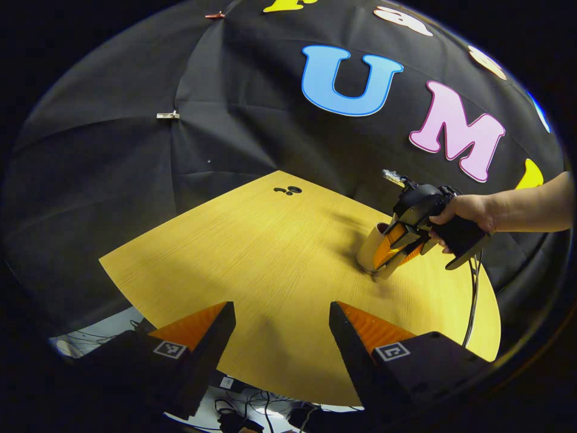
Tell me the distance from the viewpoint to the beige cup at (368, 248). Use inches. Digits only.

15.1

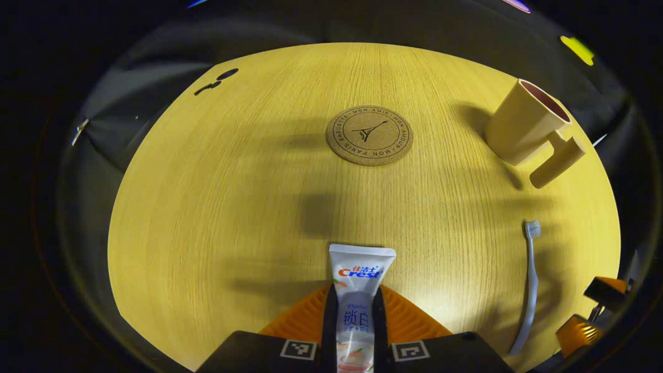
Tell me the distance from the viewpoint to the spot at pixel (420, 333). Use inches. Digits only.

2.5

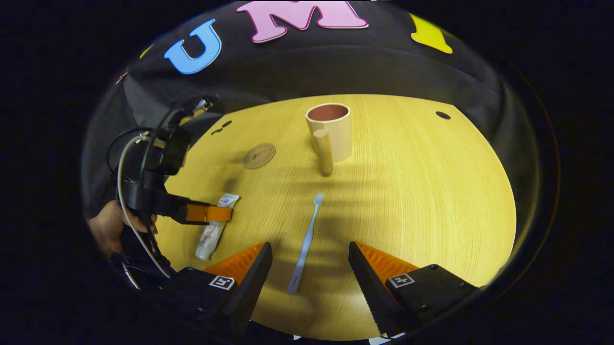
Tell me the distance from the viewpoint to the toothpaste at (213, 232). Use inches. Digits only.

9.0

